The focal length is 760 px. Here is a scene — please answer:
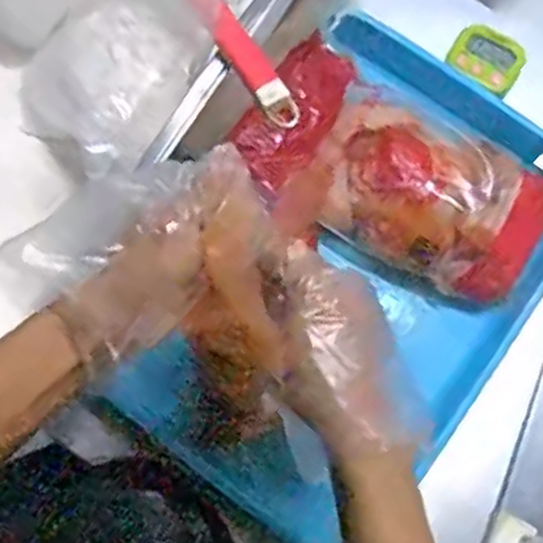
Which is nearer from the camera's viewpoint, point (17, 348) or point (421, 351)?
point (17, 348)

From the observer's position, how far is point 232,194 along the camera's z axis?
0.433 m

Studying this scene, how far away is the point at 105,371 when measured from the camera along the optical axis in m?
0.419

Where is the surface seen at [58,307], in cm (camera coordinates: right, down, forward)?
(-11.3, 1.9, 41.3)

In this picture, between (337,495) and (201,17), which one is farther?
(201,17)

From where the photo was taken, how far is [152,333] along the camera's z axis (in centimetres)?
42.3

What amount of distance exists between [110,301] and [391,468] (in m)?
0.198

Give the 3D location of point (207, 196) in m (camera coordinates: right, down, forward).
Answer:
(-0.035, -0.041, 0.415)

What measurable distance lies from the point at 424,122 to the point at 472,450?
0.288m

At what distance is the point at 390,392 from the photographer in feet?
2.102

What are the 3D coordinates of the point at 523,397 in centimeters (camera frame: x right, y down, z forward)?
(21.7, 10.9, 65.4)

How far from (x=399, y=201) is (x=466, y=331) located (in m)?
0.126

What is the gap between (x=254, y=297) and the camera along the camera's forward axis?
438mm

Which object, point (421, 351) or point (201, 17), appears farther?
point (421, 351)

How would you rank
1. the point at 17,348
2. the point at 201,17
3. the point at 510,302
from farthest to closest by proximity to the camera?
the point at 510,302 → the point at 201,17 → the point at 17,348

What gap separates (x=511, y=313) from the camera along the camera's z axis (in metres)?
0.638

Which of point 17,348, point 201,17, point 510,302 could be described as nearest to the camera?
point 17,348

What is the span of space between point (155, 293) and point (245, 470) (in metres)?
0.111

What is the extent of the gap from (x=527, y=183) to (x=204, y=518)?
400 mm

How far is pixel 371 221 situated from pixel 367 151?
6.0cm

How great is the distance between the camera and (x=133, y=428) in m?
0.424

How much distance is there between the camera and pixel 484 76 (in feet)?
2.278

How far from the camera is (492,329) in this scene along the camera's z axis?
641 millimetres
